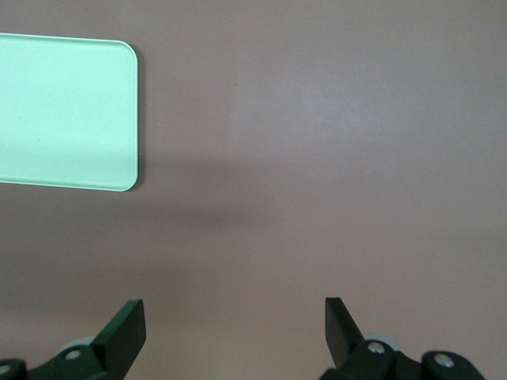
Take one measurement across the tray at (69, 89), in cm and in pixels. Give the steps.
Real size ≈ 26.6 cm
Edge pixels: (68, 38), (68, 186)
Apparent size = 186 - 38 = 148 px
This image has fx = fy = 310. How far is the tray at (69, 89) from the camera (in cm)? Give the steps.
Distance = focal length × real size / apparent size = 310 × 26.6 / 148 = 55.7 cm
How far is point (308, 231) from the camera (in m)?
0.581
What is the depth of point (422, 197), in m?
0.558
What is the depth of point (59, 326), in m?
0.646
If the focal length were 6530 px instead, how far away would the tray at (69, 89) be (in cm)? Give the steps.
Distance = focal length × real size / apparent size = 6530 × 26.6 / 148 = 1173.6 cm
